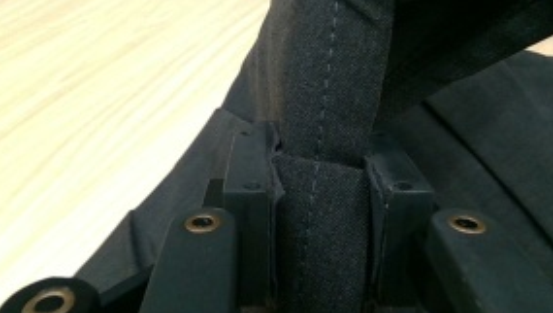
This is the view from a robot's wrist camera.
(1) Point to a desk.
Solution: (37, 70)
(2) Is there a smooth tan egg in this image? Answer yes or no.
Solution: No
(3) Point to the black cloth.
Solution: (326, 100)
(4) which of the point at (237, 170) and the point at (129, 37) does the camera see from farther away
Solution: The point at (129, 37)
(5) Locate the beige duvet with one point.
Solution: Can't see any beige duvet
